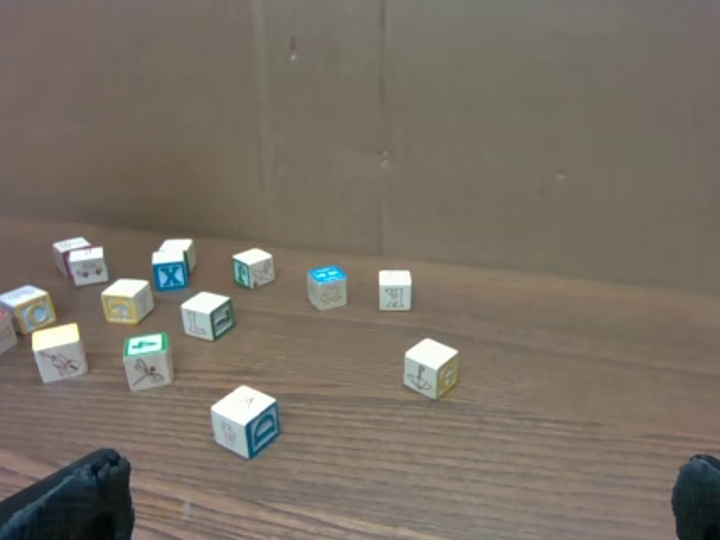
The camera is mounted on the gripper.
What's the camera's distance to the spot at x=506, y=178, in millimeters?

580

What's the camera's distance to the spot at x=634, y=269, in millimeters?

575

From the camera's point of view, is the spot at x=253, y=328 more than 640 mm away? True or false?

false

